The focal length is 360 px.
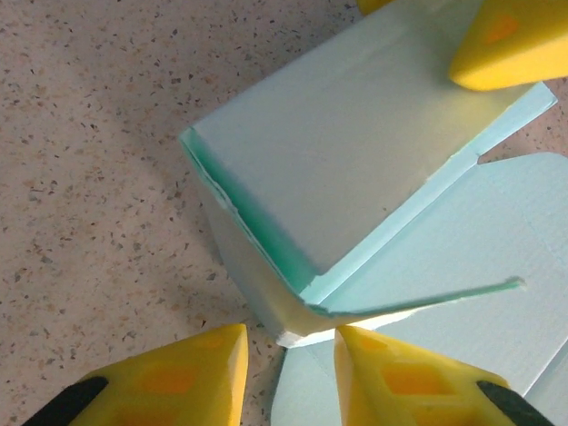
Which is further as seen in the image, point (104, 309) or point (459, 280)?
point (459, 280)

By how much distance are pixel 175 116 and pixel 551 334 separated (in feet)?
0.736

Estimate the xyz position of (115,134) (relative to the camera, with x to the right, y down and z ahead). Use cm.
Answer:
(-7.8, -3.6, 16.4)

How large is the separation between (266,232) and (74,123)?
0.141 m

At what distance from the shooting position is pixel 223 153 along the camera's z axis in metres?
0.067

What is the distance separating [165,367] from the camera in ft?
0.230

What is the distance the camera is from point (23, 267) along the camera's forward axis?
0.474 ft

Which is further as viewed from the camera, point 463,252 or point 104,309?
point 463,252

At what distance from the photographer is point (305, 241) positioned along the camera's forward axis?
0.065 meters

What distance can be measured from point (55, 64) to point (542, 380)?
286 millimetres

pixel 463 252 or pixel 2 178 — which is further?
pixel 463 252

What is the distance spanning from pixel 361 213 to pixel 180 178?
0.118 m

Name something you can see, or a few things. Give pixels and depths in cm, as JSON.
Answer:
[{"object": "paper box", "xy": [341, 150], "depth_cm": 7.1}]

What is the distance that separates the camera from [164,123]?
17.0 cm

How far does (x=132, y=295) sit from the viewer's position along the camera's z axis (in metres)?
0.150

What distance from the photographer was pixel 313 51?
7.8cm

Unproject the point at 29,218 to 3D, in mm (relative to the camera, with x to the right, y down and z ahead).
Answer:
(-108, 2, 149)

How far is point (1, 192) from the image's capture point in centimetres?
14.9
